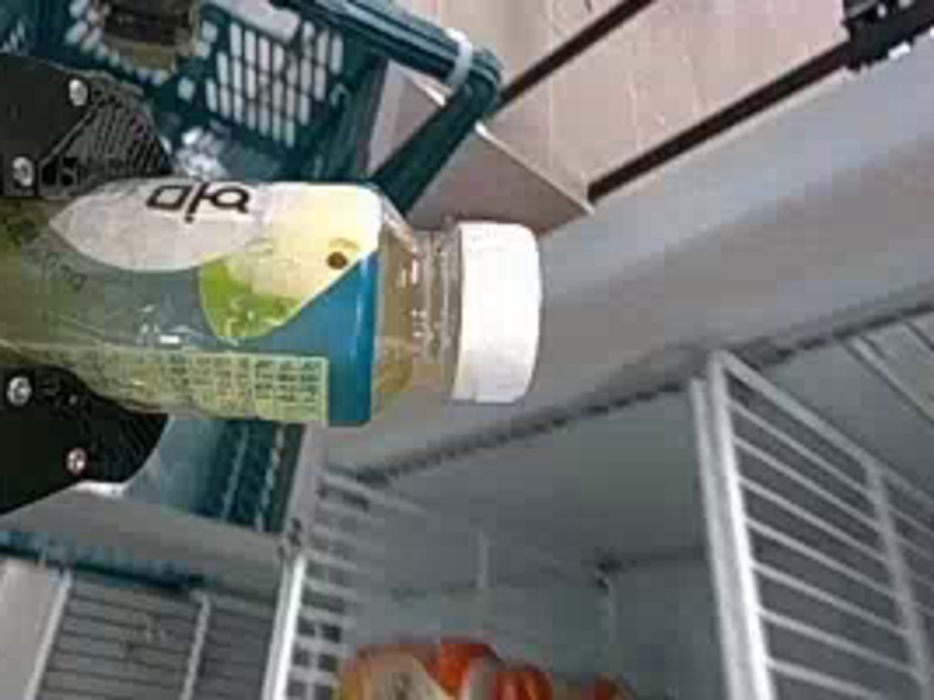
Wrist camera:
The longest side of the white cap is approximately 3.8 centimetres.
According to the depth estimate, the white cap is 16.3 centimetres from the camera.
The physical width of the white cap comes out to 1.6 centimetres.
